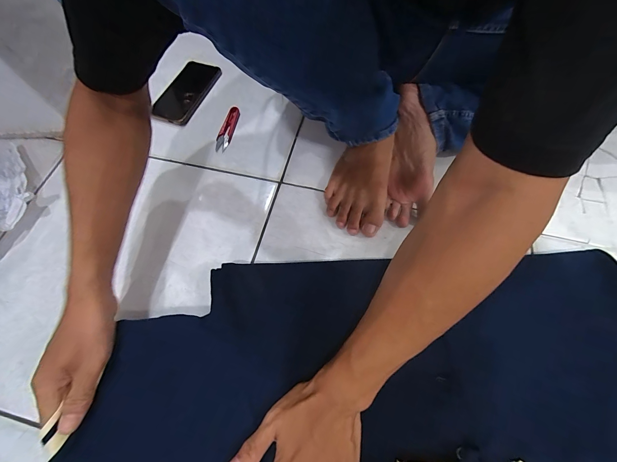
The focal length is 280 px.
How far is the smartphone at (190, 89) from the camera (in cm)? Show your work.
Edge pixels: (205, 64), (165, 121)
Physical size across the line of sight ≈ 14.2 cm
Size in the image = √((205 - 165)² + (121 - 64)²) = 70 px
Depth = focal length × physical size / size in the image = 280 × 14.2 / 70 = 56.8 cm
